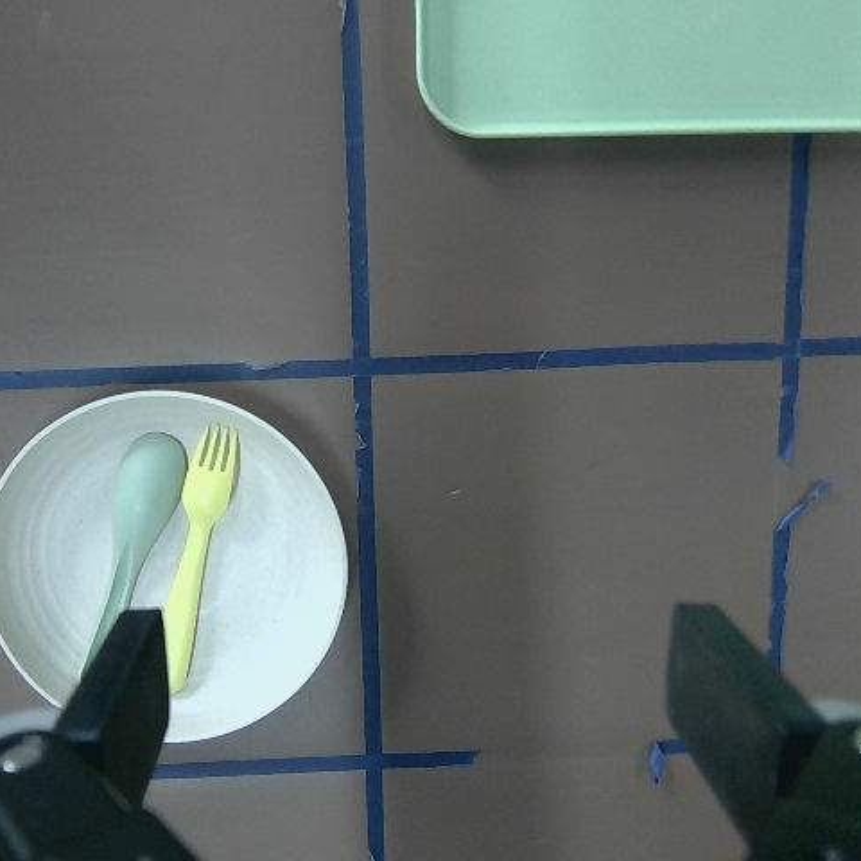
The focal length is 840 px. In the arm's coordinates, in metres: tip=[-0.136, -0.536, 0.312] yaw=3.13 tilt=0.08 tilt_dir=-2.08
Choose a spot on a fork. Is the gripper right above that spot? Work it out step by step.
Fork: pixel (210, 474)
Going straight down, the gripper lands at: (367, 423)
Gap right in the image ≈ -0.085 m
Gap up in the image ≈ -0.024 m
Image right, in the arm's axes = (cos(yaw), sin(yaw)) = (cos(3.13), sin(3.13)) = (-1.000, 0.012)
Image up, in the arm's axes = (-sin(yaw), cos(yaw)) = (-0.012, -1.000)
Move = gap right × image right + gap up × image up = -0.085 × (-1.000, 0.012) + (-0.024) × (-0.012, -1.000) = (0.085, 0.023) m
Target = tip + move = (-0.136, -0.536) + (0.085, 0.023) = (-0.051, -0.513) m
Distance to move = √(0.085² + 0.023²) = 0.088 m
Lined up (within 0.02 m)? 0.088 ≥ 0.02, so no
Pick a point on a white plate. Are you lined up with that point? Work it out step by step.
White plate: pixel (278, 564)
Going straight down, the gripper lands at: (367, 423)
Gap right in the image ≈ -0.051 m
Gap up in the image ≈ -0.080 m
Image right, in the arm's axes = (cos(yaw), sin(yaw)) = (cos(3.13), sin(3.13)) = (-1.000, 0.012)
Image up, in the arm's axes = (-sin(yaw), cos(yaw)) = (-0.012, -1.000)
Move = gap right × image right + gap up × image up = -0.051 × (-1.000, 0.012) + (-0.080) × (-0.012, -1.000) = (0.052, 0.079) m
Target = tip + move = (-0.136, -0.536) + (0.052, 0.079) = (-0.084, -0.457) m
Distance to move = √(0.052² + 0.079²) = 0.095 m
Lined up (within 0.02 m)? 0.095 ≥ 0.02, so no
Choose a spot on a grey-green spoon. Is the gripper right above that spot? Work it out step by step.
Grey-green spoon: pixel (151, 470)
Going straight down, the gripper lands at: (367, 423)
Gap right in the image ≈ -0.117 m
Gap up in the image ≈ -0.021 m
Image right, in the arm's axes = (cos(yaw), sin(yaw)) = (cos(3.13), sin(3.13)) = (-1.000, 0.012)
Image up, in the arm's axes = (-sin(yaw), cos(yaw)) = (-0.012, -1.000)
Move = gap right × image right + gap up × image up = -0.117 × (-1.000, 0.012) + (-0.021) × (-0.012, -1.000) = (0.117, 0.020) m
Target = tip + move = (-0.136, -0.536) + (0.117, 0.020) = (-0.019, -0.516) m
Distance to move = √(0.117² + 0.020²) = 0.119 m
Lined up (within 0.02 m)? 0.119 ≥ 0.02, so no
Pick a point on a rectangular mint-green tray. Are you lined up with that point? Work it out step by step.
Rectangular mint-green tray: pixel (506, 67)
Going straight down, the gripper lands at: (367, 423)
Gap right in the image ≈ 0.073 m
Gap up in the image ≈ 0.186 m
Image right, in the arm's axes = (cos(yaw), sin(yaw)) = (cos(3.13), sin(3.13)) = (-1.000, 0.012)
Image up, in the arm's axes = (-sin(yaw), cos(yaw)) = (-0.012, -1.000)
Move = gap right × image right + gap up × image up = 0.073 × (-1.000, 0.012) + 0.186 × (-0.012, -1.000) = (-0.075, -0.185) m
Target = tip + move = (-0.136, -0.536) + (-0.075, -0.185) = (-0.211, -0.721) m
Distance to move = √((-0.075)² + (-0.185)²) = 0.200 m
Lined up (within 0.02 m)? 0.200 ≥ 0.02, so no
